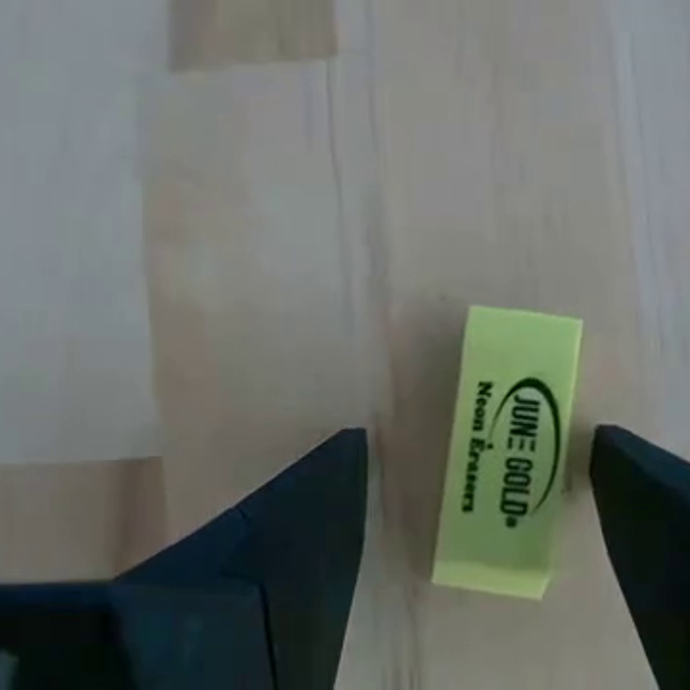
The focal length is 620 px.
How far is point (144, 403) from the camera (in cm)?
11.0
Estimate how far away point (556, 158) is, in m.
0.11
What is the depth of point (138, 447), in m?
0.11
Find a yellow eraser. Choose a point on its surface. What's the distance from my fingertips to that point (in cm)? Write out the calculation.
Where the fingertips would meet: pixel (490, 452), depth ≈ 10.9 cm
Yellow eraser: pixel (508, 447), depth ≈ 9.9 cm
Forward = object depth - fingertip depth = 9.9 - 10.9 = -1.0 cm
Right of the fingertips ≈ 0.2 cm
Down from the fingertips ≈ -0.2 cm
Total distance = √(forward² + right² + down²) = √((-1.0)² + 0.2² + (-0.2)²) = 1.0 cm
